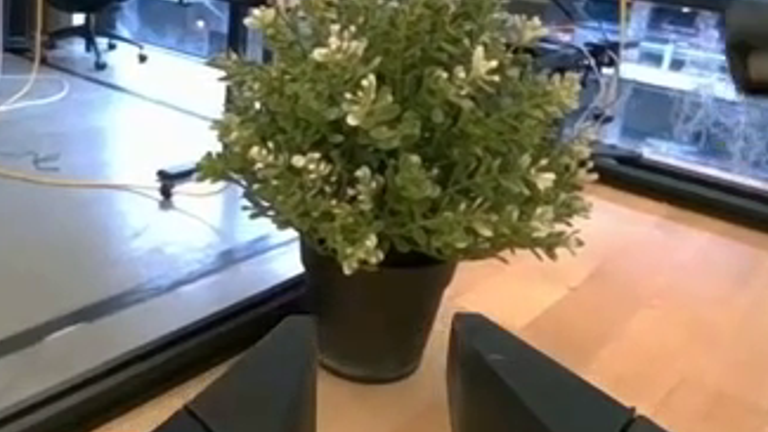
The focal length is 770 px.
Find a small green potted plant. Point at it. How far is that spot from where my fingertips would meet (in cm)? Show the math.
Where the fingertips would meet: pixel (387, 351), depth ≈ 11.0 cm
Small green potted plant: pixel (395, 149), depth ≈ 32.4 cm
Forward = object depth - fingertip depth = 32.4 - 11.0 = 21.4 cm
Right of the fingertips ≈ 2.3 cm
Down from the fingertips ≈ -4.8 cm
Straight-line distance = sqrt(forward^2 + right^2 + down^2) = sqrt(21.4^2 + 2.3^2 + (-4.8)^2) = 22.1 cm
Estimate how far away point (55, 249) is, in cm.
232.4
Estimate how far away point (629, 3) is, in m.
2.867
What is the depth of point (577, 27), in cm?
210.3
